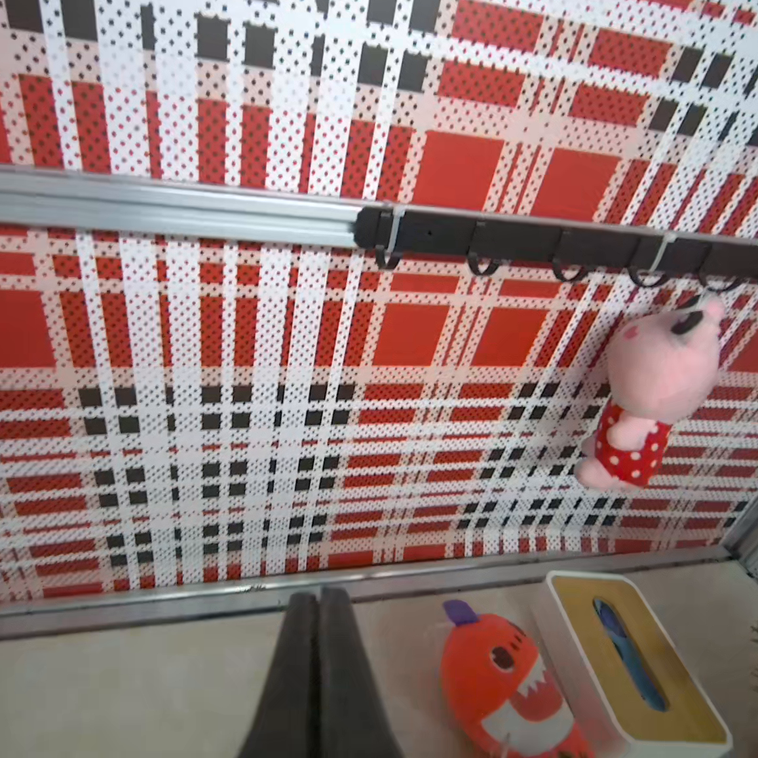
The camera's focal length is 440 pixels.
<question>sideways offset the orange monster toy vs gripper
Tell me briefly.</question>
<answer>17.8 centimeters to the right, approximately.</answer>
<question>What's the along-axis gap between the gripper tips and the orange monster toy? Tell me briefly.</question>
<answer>That'd be 17.9 centimeters.</answer>
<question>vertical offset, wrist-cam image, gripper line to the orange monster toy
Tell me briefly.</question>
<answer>36.3 centimeters down.</answer>
